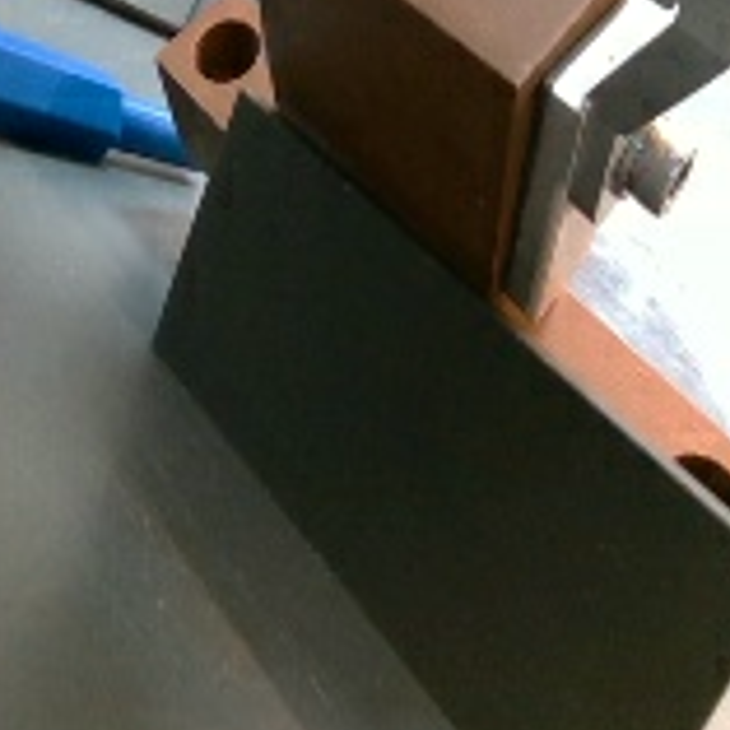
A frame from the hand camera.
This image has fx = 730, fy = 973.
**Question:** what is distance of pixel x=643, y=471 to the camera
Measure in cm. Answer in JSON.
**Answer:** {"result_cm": 11.1}

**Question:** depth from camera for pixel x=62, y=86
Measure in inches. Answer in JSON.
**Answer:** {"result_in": 8.3}

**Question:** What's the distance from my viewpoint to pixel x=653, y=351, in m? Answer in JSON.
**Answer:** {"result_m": 0.352}

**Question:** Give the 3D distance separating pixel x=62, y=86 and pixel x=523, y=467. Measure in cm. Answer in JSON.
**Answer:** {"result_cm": 16.4}

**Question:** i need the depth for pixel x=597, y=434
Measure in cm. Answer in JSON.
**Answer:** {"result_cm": 11.4}

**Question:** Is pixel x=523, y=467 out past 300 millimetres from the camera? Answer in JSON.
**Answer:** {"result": false}

